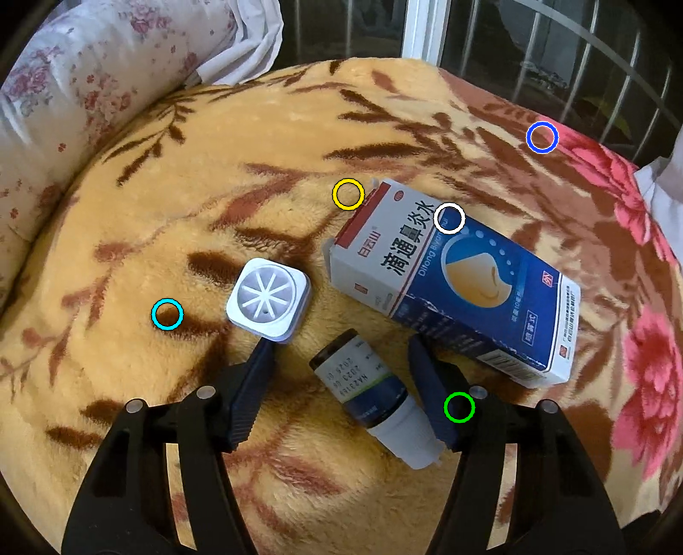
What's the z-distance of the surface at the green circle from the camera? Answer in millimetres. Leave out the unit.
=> 67
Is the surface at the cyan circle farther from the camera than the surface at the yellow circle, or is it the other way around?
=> surface at the yellow circle
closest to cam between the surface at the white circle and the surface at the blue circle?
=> surface at the white circle
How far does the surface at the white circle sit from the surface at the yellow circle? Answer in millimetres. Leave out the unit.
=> 72
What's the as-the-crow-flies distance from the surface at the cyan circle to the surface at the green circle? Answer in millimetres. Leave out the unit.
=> 135
